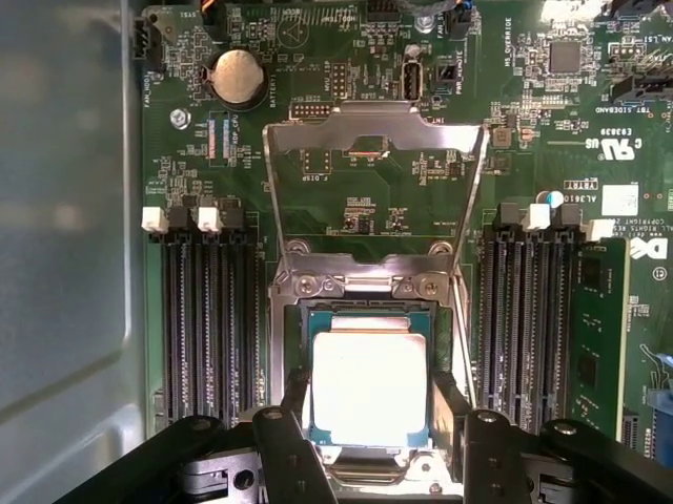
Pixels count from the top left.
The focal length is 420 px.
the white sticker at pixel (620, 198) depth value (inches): 6.1
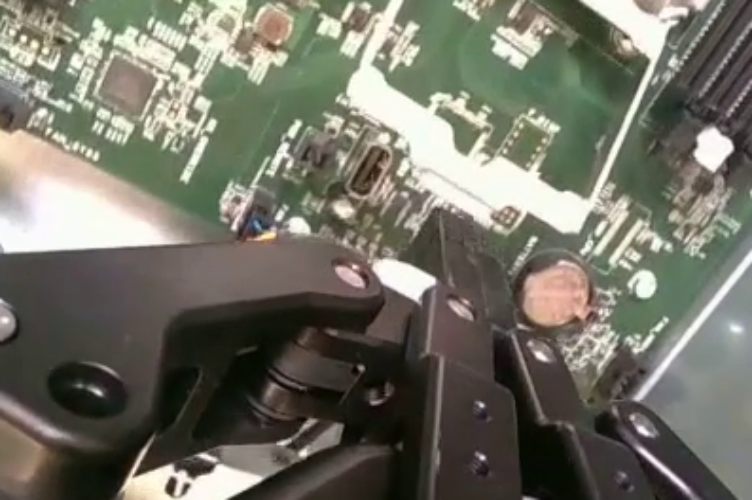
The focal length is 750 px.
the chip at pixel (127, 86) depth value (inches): 7.0
